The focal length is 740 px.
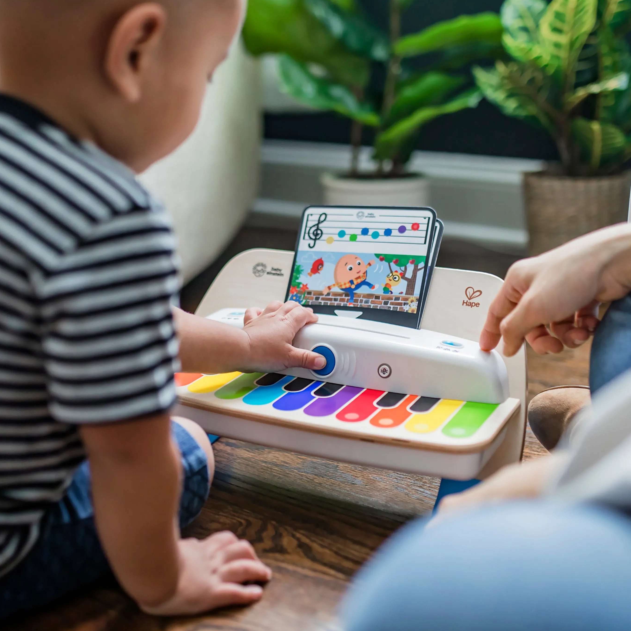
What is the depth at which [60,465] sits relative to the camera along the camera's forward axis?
0.43m

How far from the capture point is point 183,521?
1.86ft

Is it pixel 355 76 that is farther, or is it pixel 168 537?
pixel 355 76

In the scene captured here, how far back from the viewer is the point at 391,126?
152 cm

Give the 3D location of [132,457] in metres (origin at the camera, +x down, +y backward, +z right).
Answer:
(0.07, -0.39, -0.10)

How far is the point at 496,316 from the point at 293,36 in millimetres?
1015

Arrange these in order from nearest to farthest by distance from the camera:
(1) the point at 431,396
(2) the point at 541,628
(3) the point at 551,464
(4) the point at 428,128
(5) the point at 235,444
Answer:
(2) the point at 541,628 < (3) the point at 551,464 < (1) the point at 431,396 < (5) the point at 235,444 < (4) the point at 428,128

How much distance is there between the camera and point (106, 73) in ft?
1.24

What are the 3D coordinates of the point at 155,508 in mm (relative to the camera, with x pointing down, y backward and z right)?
(106, -406, -88)

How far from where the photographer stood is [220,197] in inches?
51.6

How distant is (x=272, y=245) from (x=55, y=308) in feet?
4.27

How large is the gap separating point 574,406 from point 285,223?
1336mm

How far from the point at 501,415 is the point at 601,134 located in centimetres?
92

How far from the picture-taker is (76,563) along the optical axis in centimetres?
49

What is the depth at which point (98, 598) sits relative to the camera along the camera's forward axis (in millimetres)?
510

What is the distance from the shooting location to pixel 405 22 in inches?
69.4

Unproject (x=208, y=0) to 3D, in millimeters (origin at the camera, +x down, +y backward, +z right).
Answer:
(-170, -397, -57)

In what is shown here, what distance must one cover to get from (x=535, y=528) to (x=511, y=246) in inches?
57.5

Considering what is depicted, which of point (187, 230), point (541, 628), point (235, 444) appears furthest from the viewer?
point (187, 230)

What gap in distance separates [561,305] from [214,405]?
0.94 ft

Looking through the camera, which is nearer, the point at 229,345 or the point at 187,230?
the point at 229,345

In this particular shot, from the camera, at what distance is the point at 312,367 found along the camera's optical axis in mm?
648

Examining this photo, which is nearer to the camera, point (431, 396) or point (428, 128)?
point (431, 396)
